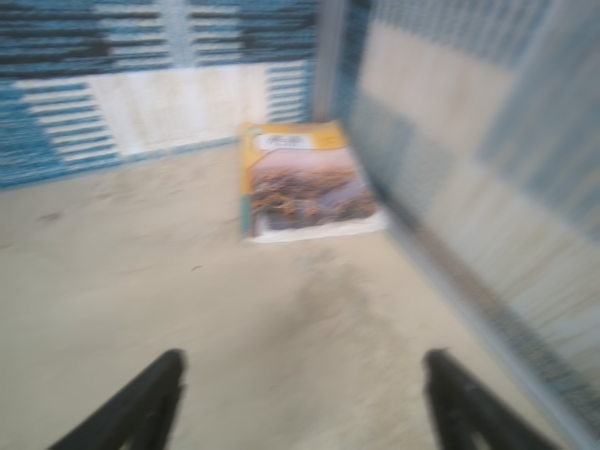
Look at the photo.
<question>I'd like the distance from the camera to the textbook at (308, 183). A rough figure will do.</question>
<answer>369 millimetres</answer>
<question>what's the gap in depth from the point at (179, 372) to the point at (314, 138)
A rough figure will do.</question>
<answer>365 millimetres</answer>
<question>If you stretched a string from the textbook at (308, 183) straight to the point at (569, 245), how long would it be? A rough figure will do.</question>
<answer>279 millimetres</answer>
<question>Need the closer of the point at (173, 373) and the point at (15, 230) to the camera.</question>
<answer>The point at (173, 373)</answer>
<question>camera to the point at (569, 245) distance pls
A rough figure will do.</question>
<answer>211 millimetres</answer>
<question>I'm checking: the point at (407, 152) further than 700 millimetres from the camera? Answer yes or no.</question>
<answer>No</answer>
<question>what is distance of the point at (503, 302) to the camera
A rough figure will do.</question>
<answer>278 millimetres</answer>
